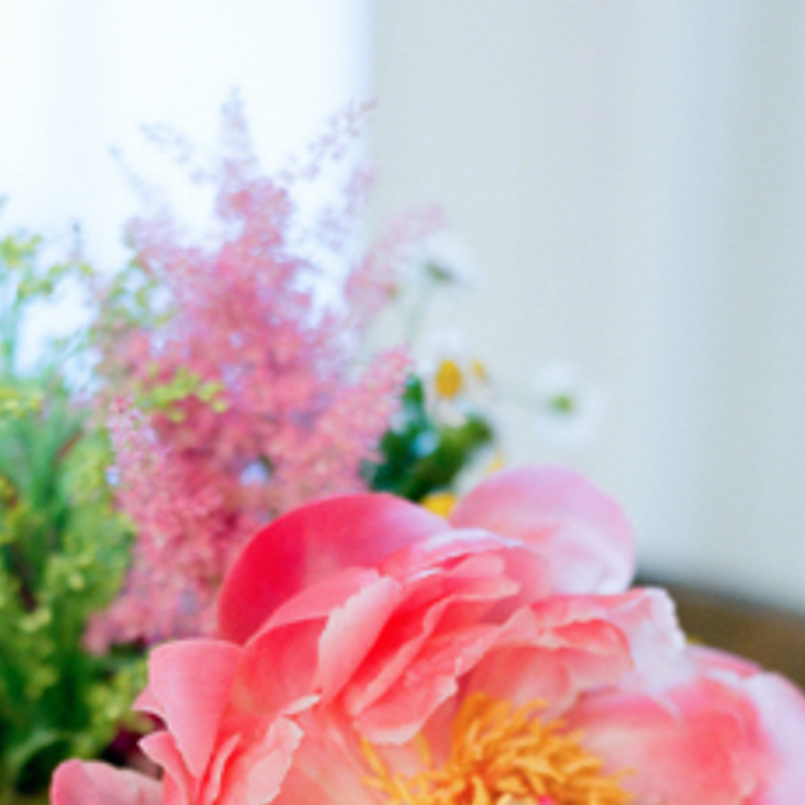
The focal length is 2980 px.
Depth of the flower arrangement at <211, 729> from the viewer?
0.480 m
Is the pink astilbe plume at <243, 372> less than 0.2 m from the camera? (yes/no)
No
